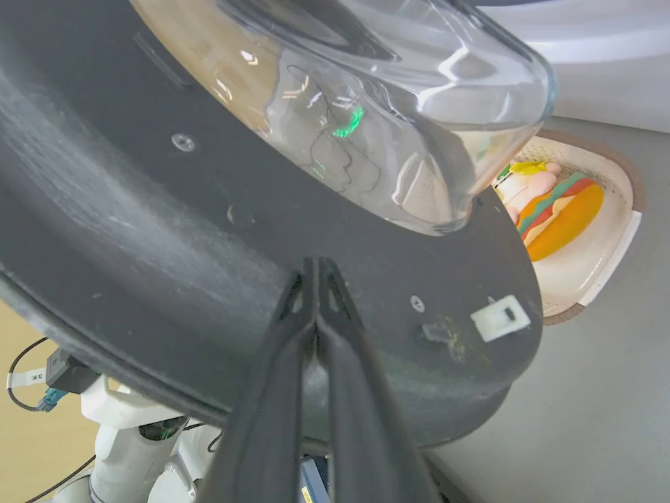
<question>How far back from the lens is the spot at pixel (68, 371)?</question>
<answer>25.1 centimeters</answer>
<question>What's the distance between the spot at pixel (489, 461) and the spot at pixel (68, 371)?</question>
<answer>64.5 centimeters</answer>
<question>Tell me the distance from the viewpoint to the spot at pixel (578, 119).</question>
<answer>52.5 centimeters</answer>
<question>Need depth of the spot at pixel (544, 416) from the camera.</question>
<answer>55.5 centimeters</answer>
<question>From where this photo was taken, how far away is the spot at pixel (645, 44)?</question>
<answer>30.1 centimeters</answer>
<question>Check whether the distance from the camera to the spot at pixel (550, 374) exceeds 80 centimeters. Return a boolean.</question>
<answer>false</answer>
